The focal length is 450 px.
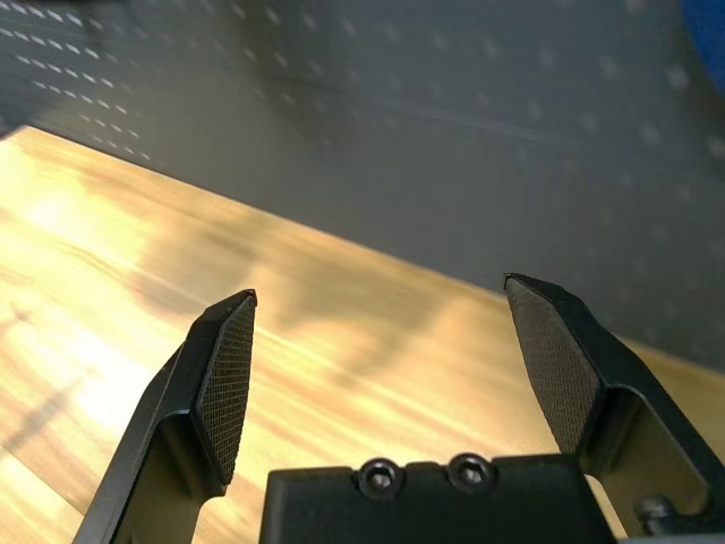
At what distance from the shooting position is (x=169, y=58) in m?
0.322

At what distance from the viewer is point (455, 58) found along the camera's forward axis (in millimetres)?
230

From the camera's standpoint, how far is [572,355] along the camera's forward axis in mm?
90

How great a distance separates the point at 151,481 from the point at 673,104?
0.810 ft

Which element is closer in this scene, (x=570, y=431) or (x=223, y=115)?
(x=570, y=431)

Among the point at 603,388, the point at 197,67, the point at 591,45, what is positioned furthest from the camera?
the point at 197,67

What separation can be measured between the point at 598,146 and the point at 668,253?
83 millimetres

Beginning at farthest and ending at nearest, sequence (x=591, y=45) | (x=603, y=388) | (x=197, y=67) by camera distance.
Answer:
1. (x=197, y=67)
2. (x=591, y=45)
3. (x=603, y=388)

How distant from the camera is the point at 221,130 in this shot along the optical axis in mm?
356

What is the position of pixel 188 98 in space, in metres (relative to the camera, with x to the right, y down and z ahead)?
(-0.131, -0.136, 0.346)

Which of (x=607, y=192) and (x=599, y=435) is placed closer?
(x=599, y=435)

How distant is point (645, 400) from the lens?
7.5cm

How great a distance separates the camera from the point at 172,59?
321 mm

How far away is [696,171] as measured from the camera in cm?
21.8

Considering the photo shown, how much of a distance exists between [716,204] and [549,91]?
0.104 m

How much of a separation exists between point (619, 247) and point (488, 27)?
0.502 feet

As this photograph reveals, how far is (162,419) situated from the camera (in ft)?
0.253

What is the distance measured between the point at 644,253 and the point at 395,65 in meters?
0.184

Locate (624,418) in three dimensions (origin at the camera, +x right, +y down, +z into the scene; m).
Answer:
(0.048, 0.026, 0.080)

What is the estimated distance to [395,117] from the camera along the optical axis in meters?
0.272

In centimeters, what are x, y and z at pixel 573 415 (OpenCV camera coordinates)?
(4.4, 2.9, 8.9)

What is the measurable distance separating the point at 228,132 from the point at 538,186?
0.236 m
